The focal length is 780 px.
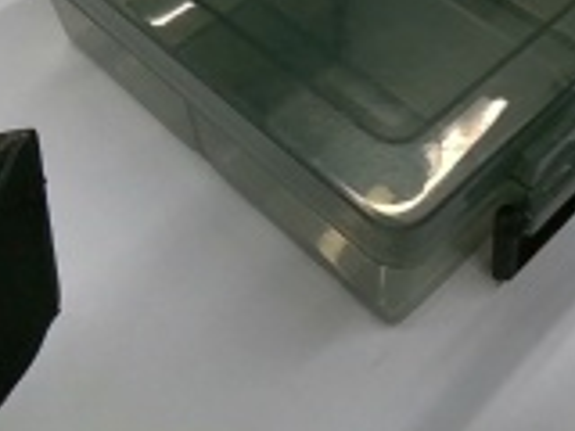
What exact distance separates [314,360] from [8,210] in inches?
3.67

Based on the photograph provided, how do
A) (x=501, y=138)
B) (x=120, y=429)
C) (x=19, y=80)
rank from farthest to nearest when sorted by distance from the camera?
(x=19, y=80) > (x=120, y=429) > (x=501, y=138)

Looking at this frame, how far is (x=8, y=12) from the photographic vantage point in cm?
23.3

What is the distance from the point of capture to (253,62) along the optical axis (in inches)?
6.07

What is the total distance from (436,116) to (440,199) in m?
0.017

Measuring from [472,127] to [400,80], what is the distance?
0.059ft

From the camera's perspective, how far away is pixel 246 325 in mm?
172

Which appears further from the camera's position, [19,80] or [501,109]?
[19,80]

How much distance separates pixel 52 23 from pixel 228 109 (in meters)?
0.103

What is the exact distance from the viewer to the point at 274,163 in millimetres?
148

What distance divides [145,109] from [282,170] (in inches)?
2.90

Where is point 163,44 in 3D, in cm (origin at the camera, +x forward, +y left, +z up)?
(15.9, 2.5, 3.5)

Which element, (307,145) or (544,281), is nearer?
(307,145)

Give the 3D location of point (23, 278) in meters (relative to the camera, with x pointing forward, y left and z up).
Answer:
(0.088, 0.028, -0.007)

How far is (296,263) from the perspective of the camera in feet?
0.588

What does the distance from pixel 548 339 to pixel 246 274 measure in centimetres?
6.7

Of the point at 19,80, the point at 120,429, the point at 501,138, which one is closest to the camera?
the point at 501,138

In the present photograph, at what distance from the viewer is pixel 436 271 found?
0.530 feet

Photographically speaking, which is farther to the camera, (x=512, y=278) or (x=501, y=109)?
(x=512, y=278)

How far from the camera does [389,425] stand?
0.157m

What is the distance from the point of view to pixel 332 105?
14.6 centimetres

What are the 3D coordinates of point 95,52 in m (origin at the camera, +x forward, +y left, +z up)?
(0.212, 0.050, 0.044)

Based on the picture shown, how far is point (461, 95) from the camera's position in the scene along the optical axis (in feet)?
0.476
